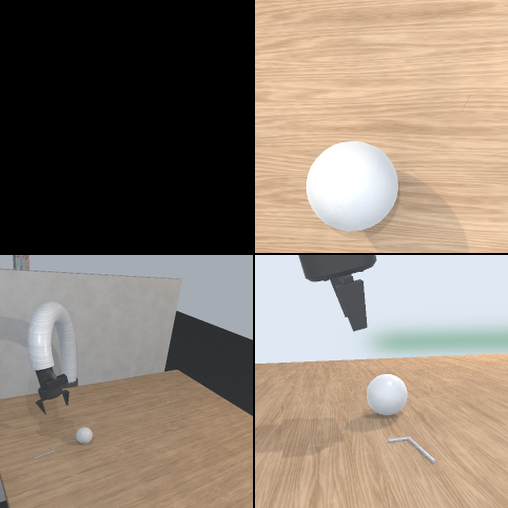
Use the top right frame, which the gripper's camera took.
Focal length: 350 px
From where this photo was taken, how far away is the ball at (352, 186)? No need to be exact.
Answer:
Roughly 0.20 m.
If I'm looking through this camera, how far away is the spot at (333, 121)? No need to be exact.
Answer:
I'd estimate 0.27 m.
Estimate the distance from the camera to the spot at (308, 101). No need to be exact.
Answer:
Roughly 0.29 m from the viewpoint.
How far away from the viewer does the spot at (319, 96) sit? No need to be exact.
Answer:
Maybe 0.28 m.
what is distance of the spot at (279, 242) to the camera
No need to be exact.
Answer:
Somewhere near 0.27 m.
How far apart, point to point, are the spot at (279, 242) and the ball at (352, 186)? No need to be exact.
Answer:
Just about 0.11 m.
